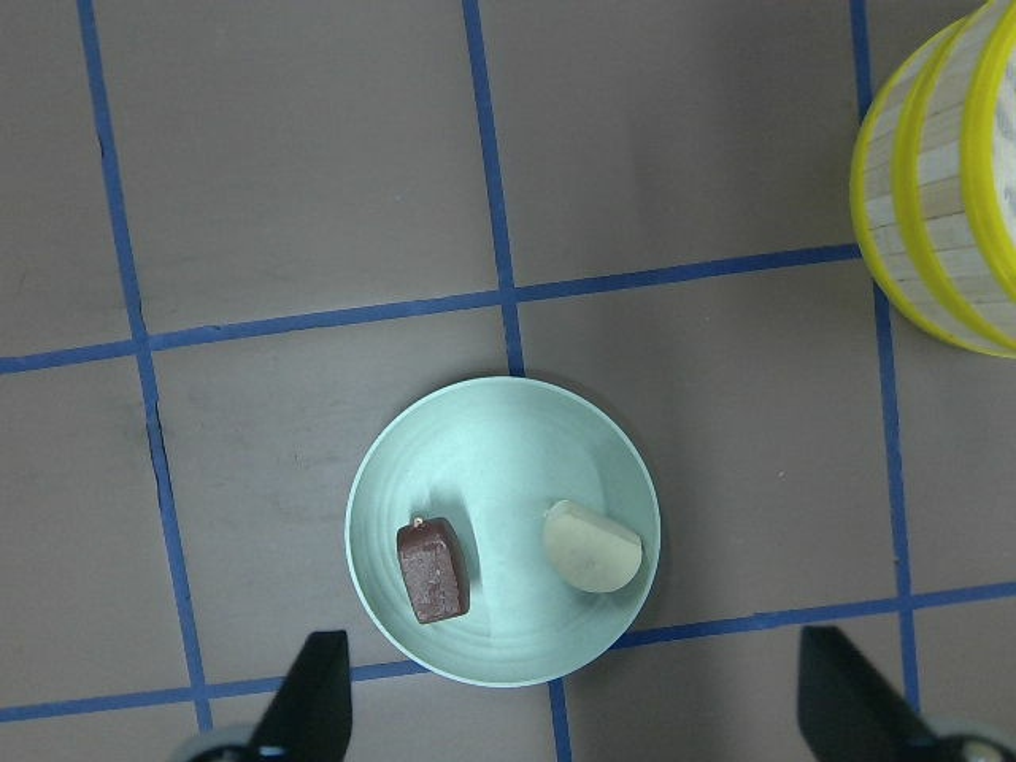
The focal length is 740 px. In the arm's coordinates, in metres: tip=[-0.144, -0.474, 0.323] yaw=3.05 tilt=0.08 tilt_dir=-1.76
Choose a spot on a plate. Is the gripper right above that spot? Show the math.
Plate: pixel (491, 443)
Going straight down, the gripper lands at: (532, 457)
Error right in the image ~ -0.027 m
Error up in the image ~ 0.010 m
Image right, in the arm's axes = (cos(yaw), sin(yaw)) = (cos(3.05), sin(3.05)) = (-0.996, 0.091)
Image up, in the arm's axes = (-sin(yaw), cos(yaw)) = (-0.091, -0.996)
Move = error right * image right + error up * image up = -0.027 * (-0.996, 0.091) + 0.010 * (-0.091, -0.996) = (0.026, -0.012) m
Goal = tip + move = (-0.144, -0.474) + (0.026, -0.012) = (-0.118, -0.486) m
Distance to move = sqrt(0.026**2 + (-0.012)**2) = 0.029 m
Lined up (within 0.02 m)? 0.029 >= 0.02, so no
